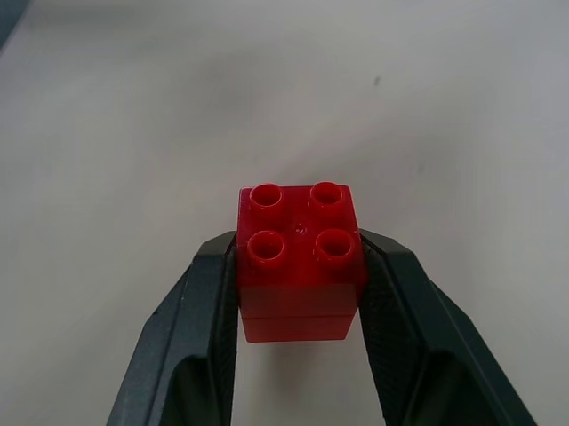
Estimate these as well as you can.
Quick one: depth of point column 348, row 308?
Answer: It's about 88 millimeters away.
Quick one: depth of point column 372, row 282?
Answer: It's about 77 millimeters away.
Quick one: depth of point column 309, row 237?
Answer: It's about 86 millimeters away.
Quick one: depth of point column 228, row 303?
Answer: It's about 69 millimeters away.
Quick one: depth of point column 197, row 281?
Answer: It's about 68 millimeters away.
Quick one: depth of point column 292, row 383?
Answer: It's about 97 millimeters away.
